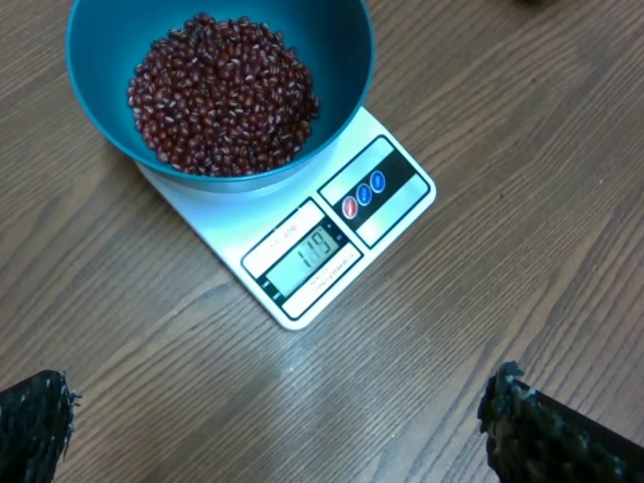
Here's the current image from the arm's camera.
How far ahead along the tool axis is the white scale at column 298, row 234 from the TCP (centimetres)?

19.9 centimetres

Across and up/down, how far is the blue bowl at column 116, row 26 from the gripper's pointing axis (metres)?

left 0.103 metres and up 0.075 metres

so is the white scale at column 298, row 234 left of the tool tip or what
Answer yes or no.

no

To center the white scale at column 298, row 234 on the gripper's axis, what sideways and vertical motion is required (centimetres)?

right 1.0 centimetres and down 5.3 centimetres

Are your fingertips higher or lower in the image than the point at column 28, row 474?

higher

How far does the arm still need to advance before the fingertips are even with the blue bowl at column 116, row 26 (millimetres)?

226 millimetres

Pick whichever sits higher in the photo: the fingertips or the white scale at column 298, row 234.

the white scale at column 298, row 234

